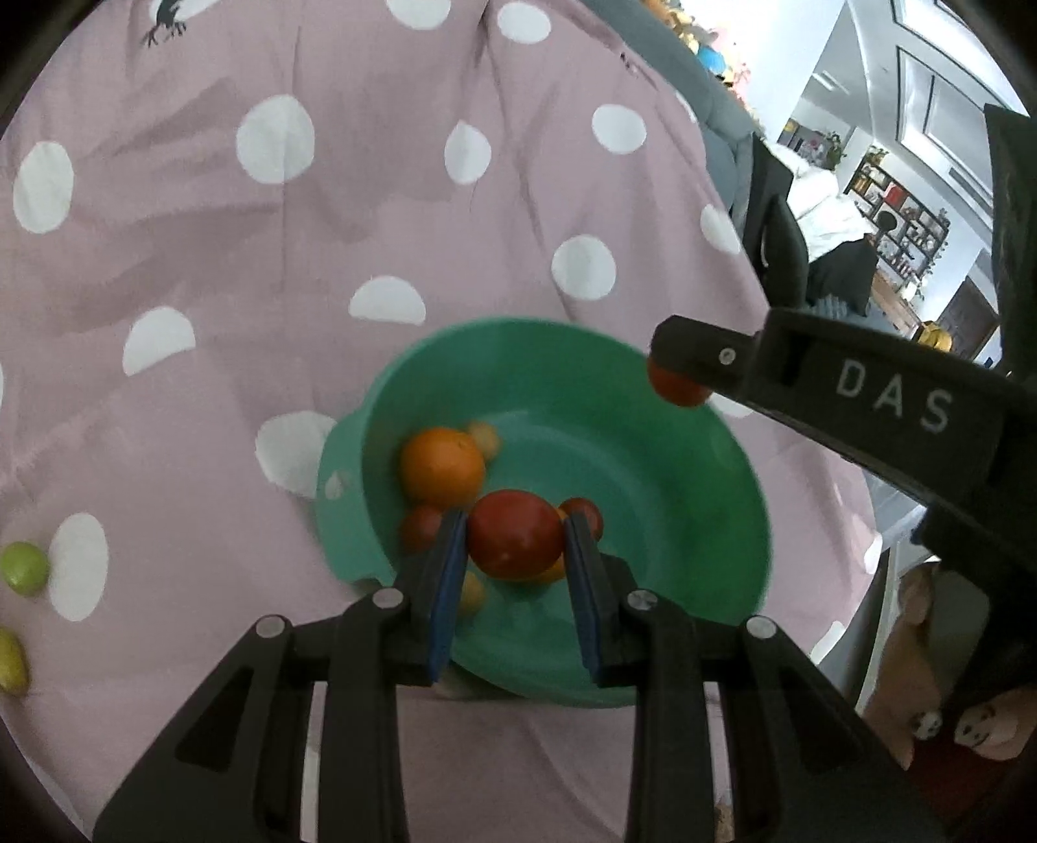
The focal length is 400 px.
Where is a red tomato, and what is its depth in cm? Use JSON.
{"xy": [516, 543], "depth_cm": 10.9}
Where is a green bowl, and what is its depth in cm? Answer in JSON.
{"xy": [700, 493], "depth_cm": 22.4}
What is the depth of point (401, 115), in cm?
25.0
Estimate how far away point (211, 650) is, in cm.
12.3
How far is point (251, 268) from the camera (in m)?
0.243
